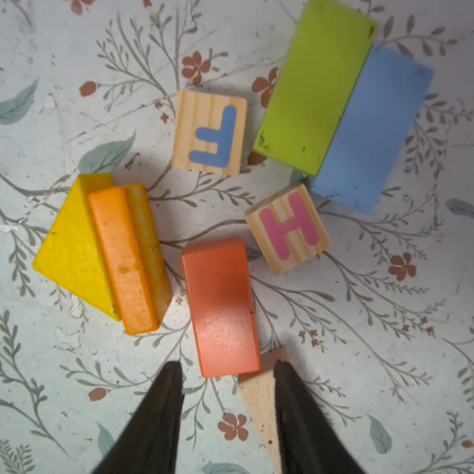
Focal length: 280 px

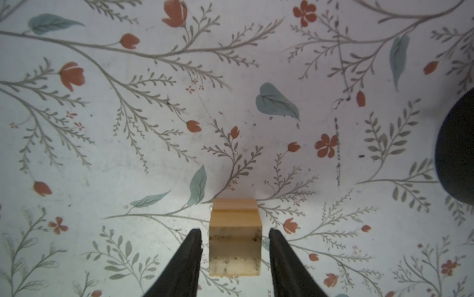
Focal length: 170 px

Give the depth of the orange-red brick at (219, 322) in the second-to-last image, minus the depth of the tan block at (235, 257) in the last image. 1.5 in
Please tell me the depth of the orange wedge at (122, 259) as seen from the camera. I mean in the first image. ~4.3 in
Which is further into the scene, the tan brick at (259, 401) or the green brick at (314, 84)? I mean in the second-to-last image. the tan brick
